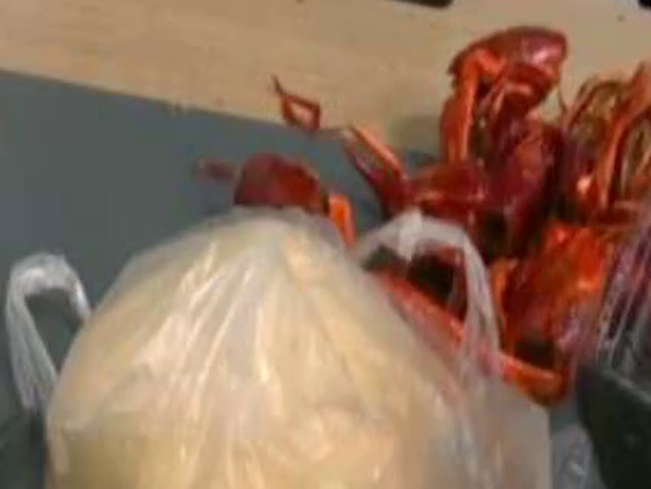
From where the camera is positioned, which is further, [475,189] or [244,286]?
[475,189]

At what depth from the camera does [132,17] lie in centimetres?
32.5

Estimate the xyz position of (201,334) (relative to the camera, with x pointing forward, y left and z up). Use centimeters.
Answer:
(11.3, 1.9, -1.0)

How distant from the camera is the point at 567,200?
0.263 metres

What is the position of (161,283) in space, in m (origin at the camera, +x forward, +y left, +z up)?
(0.121, 0.027, -0.005)

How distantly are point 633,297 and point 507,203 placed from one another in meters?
0.048

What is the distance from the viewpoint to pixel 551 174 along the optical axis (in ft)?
0.915

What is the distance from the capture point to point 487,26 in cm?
46.2

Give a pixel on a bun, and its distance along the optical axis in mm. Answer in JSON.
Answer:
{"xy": [263, 479], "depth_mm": 105}

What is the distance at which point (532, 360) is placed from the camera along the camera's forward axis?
0.702ft

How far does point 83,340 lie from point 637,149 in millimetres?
222

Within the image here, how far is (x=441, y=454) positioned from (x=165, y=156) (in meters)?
0.161

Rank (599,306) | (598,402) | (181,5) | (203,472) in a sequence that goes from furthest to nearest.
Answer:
(181,5) → (599,306) → (598,402) → (203,472)

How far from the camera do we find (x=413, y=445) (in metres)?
0.118

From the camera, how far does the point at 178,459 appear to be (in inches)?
4.09

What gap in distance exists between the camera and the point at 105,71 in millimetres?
287

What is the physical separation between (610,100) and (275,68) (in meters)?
0.137

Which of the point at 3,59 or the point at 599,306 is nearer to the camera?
the point at 599,306
